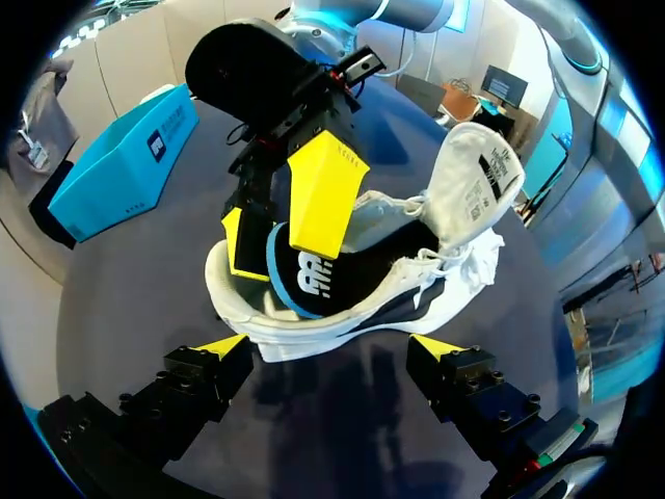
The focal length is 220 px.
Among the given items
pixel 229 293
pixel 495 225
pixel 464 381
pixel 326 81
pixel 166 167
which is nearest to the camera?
pixel 464 381

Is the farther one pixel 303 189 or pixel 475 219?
pixel 475 219

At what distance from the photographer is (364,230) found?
0.162 metres

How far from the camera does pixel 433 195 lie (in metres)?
0.145

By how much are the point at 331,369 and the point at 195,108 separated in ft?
2.851

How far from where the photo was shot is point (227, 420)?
0.151 metres

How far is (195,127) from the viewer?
0.446m

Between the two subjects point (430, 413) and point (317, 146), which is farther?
point (430, 413)

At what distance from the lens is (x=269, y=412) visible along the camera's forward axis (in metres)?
0.160

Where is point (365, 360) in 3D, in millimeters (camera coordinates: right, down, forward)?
(32, 100, 190)

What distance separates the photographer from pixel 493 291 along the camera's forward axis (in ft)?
0.732

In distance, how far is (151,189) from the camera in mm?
275

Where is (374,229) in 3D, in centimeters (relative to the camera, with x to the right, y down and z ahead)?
(3.2, -1.9, 16.0)

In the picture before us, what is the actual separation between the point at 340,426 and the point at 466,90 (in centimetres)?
204.3

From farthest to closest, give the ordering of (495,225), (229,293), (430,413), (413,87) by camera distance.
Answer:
(413,87) > (495,225) > (430,413) > (229,293)

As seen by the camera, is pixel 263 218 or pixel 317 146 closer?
pixel 317 146

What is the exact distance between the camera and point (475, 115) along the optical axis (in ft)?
3.908

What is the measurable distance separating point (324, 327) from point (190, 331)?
172mm

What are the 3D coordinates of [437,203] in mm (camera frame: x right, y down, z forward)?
(77, -37, 142)

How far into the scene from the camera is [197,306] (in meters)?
0.210

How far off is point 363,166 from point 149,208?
15.41 inches

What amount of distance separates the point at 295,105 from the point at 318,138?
0.155ft

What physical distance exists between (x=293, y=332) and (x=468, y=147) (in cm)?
15.8
